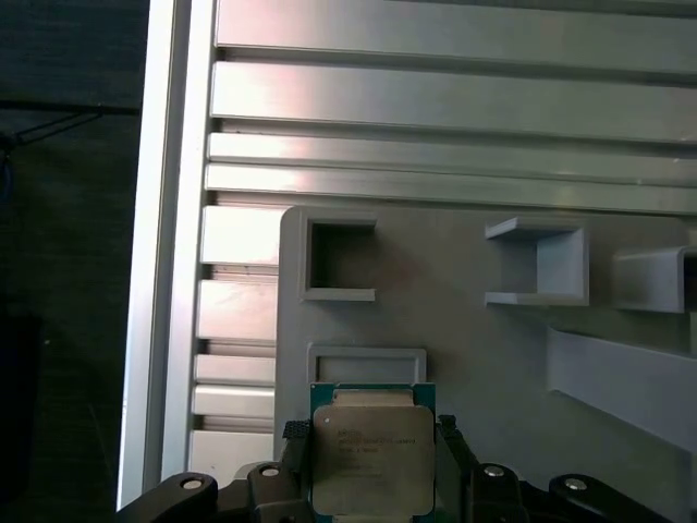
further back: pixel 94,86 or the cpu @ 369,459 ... pixel 94,86
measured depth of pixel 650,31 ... 24 cm
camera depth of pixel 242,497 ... 11 cm
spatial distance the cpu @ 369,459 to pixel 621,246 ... 18 cm
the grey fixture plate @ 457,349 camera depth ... 22 cm
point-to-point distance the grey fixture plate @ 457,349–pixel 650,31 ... 21 cm
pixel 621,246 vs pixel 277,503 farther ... pixel 621,246
